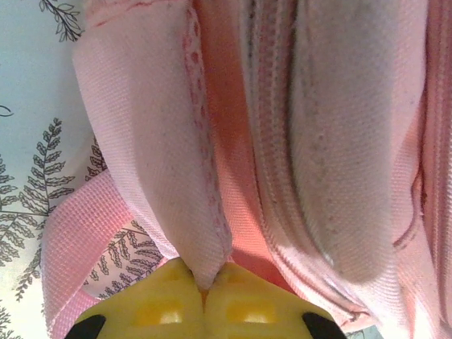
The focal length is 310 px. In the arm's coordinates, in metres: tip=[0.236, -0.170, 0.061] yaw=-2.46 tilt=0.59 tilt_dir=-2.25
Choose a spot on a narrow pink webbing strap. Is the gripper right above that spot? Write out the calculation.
Narrow pink webbing strap: pixel (83, 224)
Spot straight below the gripper: (147, 222)
Error right in the picture ≈ -0.023 m
Error up in the picture ≈ 0.006 m
Picture right, in the arm's axes = (cos(yaw), sin(yaw)) = (cos(-2.46), sin(-2.46)) = (-0.777, -0.630)
Picture up, in the arm's axes = (-sin(yaw), cos(yaw)) = (0.630, -0.777)
Move = error right * picture right + error up * picture up = -0.023 * (-0.777, -0.630) + 0.006 * (0.630, -0.777) = (0.022, 0.010) m
Target = tip + move = (0.236, -0.170) + (0.022, 0.010) = (0.258, -0.160) m
Length of the move = sqrt(0.022^2 + 0.010^2) = 0.024 m
Lined up (within 0.02 m)? 0.024 >= 0.02, so no
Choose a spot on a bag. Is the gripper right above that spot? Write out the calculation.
Bag: pixel (269, 106)
Spot straight below the gripper: (147, 222)
Error right in the picture ≈ 0.018 m
Error up in the picture ≈ 0.050 m
Picture right, in the arm's axes = (cos(yaw), sin(yaw)) = (cos(-2.46), sin(-2.46)) = (-0.777, -0.630)
Picture up, in the arm's axes = (-sin(yaw), cos(yaw)) = (0.630, -0.777)
Move = error right * picture right + error up * picture up = 0.018 * (-0.777, -0.630) + 0.050 * (0.630, -0.777) = (0.018, -0.050) m
Target = tip + move = (0.236, -0.170) + (0.018, -0.050) = (0.254, -0.220) m
Length of the move = sqrt(0.018^2 + (-0.050)^2) = 0.053 m
Lined up (within 0.02 m)? 0.053 >= 0.02, so no
